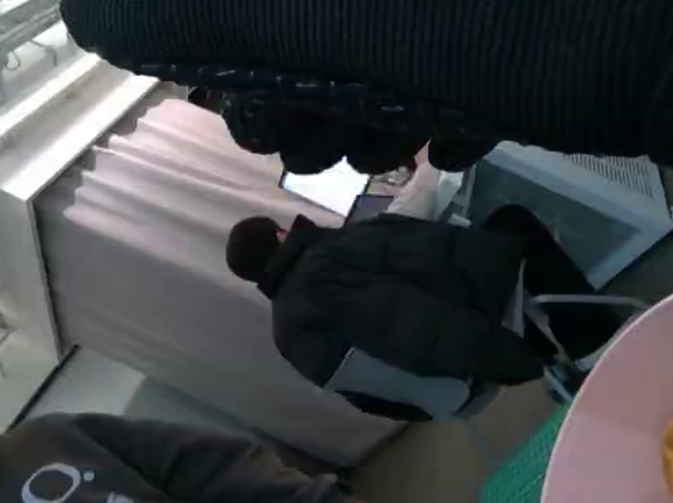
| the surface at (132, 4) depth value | 7.7 centimetres |
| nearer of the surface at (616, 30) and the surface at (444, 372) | the surface at (616, 30) |
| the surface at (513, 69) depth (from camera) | 6.6 centimetres |
